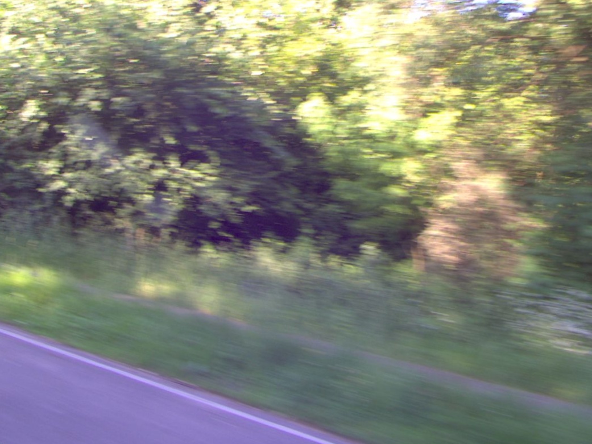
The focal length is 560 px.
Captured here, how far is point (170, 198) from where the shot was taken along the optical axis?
43.0 feet

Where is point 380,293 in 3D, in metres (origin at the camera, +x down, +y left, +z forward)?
(1.11, -1.33, 9.29)

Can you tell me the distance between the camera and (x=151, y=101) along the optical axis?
1053cm

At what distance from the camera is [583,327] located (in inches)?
339

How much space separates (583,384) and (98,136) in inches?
383

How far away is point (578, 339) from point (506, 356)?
963 mm

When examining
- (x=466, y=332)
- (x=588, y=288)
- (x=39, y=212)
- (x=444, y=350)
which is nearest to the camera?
(x=444, y=350)

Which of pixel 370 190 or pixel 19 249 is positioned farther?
pixel 19 249

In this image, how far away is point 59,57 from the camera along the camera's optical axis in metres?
9.80

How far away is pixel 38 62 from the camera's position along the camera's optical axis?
1082cm

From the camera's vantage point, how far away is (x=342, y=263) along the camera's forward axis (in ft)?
42.0

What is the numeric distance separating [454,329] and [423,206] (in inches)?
168

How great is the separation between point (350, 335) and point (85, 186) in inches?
283

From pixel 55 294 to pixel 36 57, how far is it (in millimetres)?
5447

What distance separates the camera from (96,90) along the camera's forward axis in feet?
36.7

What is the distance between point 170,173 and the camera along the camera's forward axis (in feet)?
41.8

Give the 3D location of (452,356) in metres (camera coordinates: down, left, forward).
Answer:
(1.79, -2.14, 8.17)

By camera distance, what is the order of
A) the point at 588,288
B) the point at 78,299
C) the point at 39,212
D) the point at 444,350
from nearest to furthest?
the point at 78,299
the point at 444,350
the point at 588,288
the point at 39,212

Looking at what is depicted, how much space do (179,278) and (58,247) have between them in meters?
3.24

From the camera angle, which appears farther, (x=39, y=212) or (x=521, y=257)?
(x=39, y=212)

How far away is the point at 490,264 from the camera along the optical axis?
10.7 metres

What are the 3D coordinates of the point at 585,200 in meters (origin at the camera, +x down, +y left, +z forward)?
(-0.31, -4.17, 8.81)

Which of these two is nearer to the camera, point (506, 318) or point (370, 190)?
point (506, 318)
